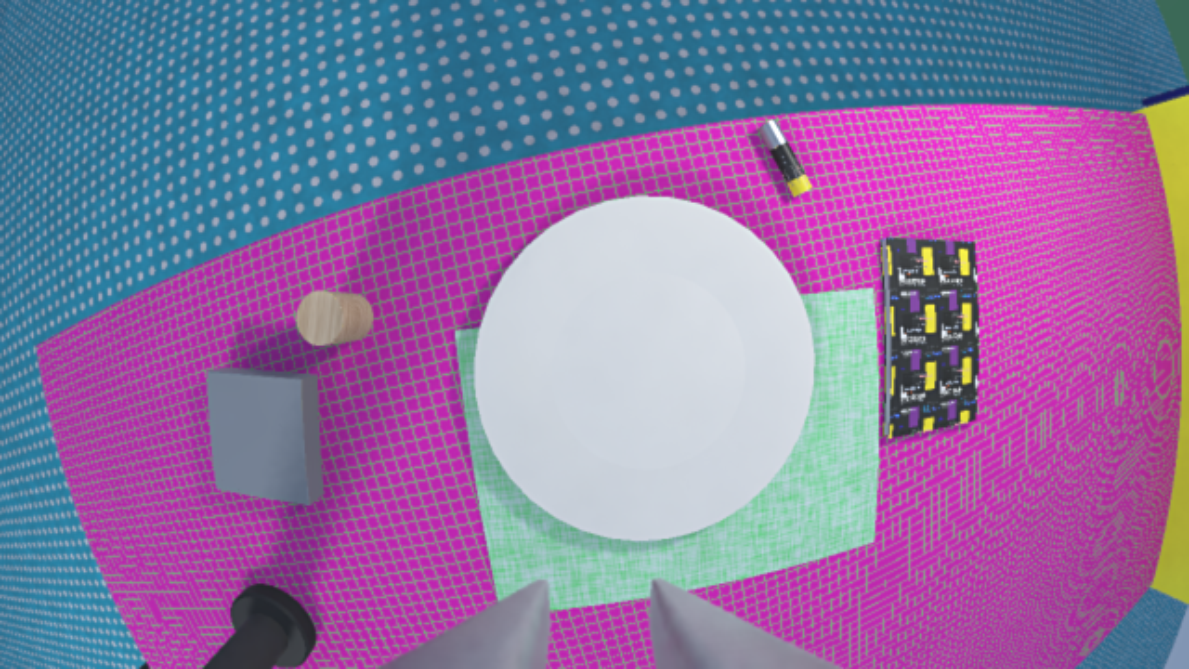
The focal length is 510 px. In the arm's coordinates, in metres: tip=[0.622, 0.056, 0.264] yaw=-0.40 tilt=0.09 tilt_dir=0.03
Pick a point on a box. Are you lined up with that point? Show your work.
Box: at (266, 433)
Going straight down, the gripper lands at: (566, 408)
Offset right in the picture: about -0.241 m
Offset up in the picture: about -0.021 m
Picture right, in the arm's axes = (cos(yaw), sin(yaw)) = (cos(-0.40), sin(-0.40)) = (0.921, -0.389)
Picture up, in the arm's axes = (-sin(yaw), cos(yaw)) = (0.389, 0.921)
Move = offset right * picture right + offset up * picture up = -0.241 * (0.921, -0.389) + (-0.021) * (0.389, 0.921) = (-0.230, 0.074) m
Goal = tip + move = (0.622, 0.056) + (-0.230, 0.074) = (0.392, 0.130) m
Length of the move = sqrt((-0.230)^2 + 0.074^2) = 0.242 m
Lined up (within 0.02 m)? 0.242 >= 0.02, so no
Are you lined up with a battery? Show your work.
Battery: at (784, 158)
Going straight down, the gripper lands at: (566, 408)
Offset right in the picture: about 0.178 m
Offset up in the picture: about 0.199 m
Picture right, in the arm's axes = (cos(yaw), sin(yaw)) = (cos(-0.40), sin(-0.40)) = (0.921, -0.389)
Picture up, in the arm's axes = (-sin(yaw), cos(yaw)) = (0.389, 0.921)
Move = offset right * picture right + offset up * picture up = 0.178 * (0.921, -0.389) + 0.199 * (0.389, 0.921) = (0.241, 0.114) m
Goal = tip + move = (0.622, 0.056) + (0.241, 0.114) = (0.863, 0.170) m
Length of the move = sqrt(0.241^2 + 0.114^2) = 0.267 m
Lined up (within 0.02 m)? 0.267 >= 0.02, so no
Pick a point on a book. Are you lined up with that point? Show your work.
Book: at (929, 335)
Going straight down, the gripper lands at: (566, 408)
Offset right in the picture: about 0.337 m
Offset up in the picture: about 0.053 m
Picture right, in the arm's axes = (cos(yaw), sin(yaw)) = (cos(-0.40), sin(-0.40)) = (0.921, -0.389)
Picture up, in the arm's axes = (-sin(yaw), cos(yaw)) = (0.389, 0.921)
Move = offset right * picture right + offset up * picture up = 0.337 * (0.921, -0.389) + 0.053 * (0.389, 0.921) = (0.331, -0.082) m
Goal = tip + move = (0.622, 0.056) + (0.331, -0.082) = (0.953, -0.026) m
Length of the move = sqrt(0.331^2 + (-0.082)^2) = 0.341 m
Lined up (within 0.02 m)? 0.341 >= 0.02, so no
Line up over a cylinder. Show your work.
Cylinder: at (333, 318)
Going straight down, the gripper lands at: (566, 408)
Offset right in the picture: about -0.160 m
Offset up in the picture: about 0.069 m
Picture right, in the arm's axes = (cos(yaw), sin(yaw)) = (cos(-0.40), sin(-0.40)) = (0.921, -0.389)
Picture up, in the arm's axes = (-sin(yaw), cos(yaw)) = (0.389, 0.921)
Move = offset right * picture right + offset up * picture up = -0.160 * (0.921, -0.389) + 0.069 * (0.389, 0.921) = (-0.121, 0.126) m
Goal = tip + move = (0.622, 0.056) + (-0.121, 0.126) = (0.501, 0.182) m
Length of the move = sqrt((-0.121)^2 + 0.126^2) = 0.175 m
Lined up before the move (within 0.02 m)? 0.175 >= 0.02, so no
